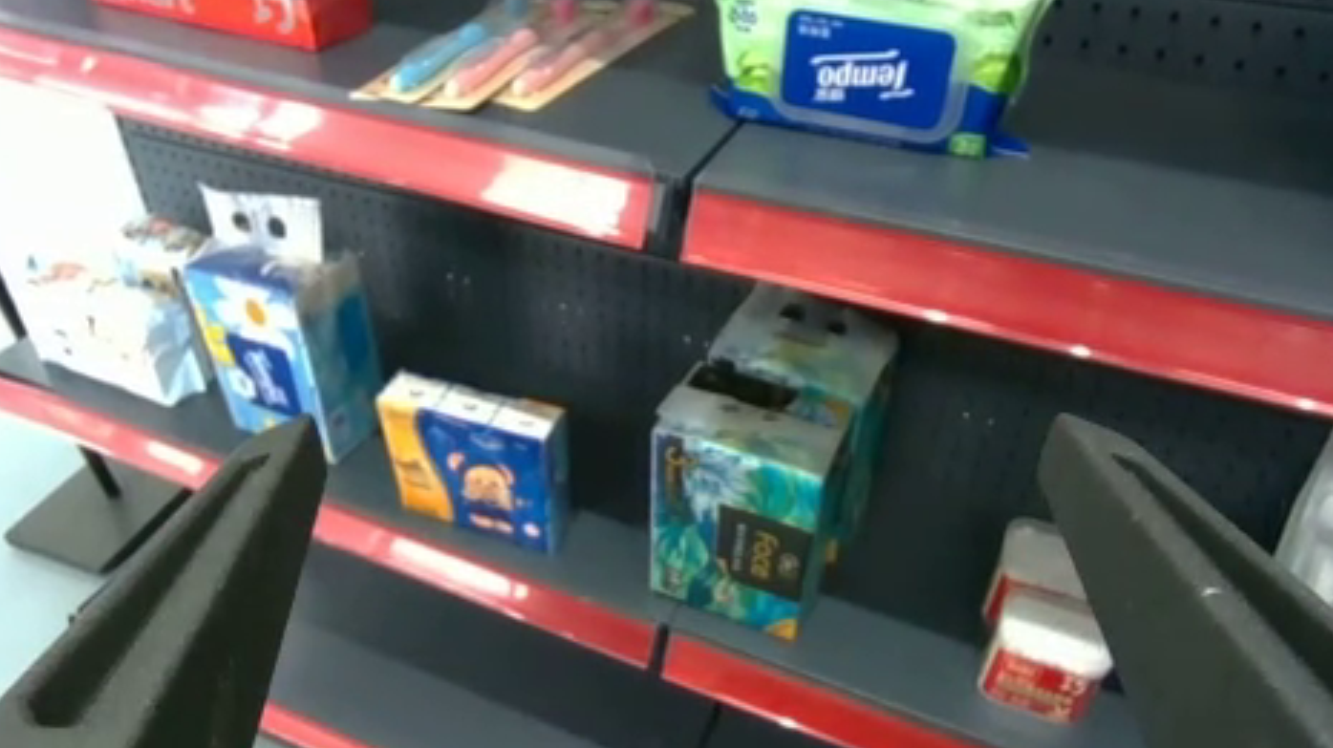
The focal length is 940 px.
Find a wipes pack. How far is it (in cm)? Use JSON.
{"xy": [878, 41], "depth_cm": 51.6}
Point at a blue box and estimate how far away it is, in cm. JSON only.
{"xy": [285, 316], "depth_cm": 82.2}
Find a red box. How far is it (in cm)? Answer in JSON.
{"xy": [247, 1], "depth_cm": 65.8}
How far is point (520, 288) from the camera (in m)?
0.954
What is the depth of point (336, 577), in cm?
130.2
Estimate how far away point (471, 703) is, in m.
1.159
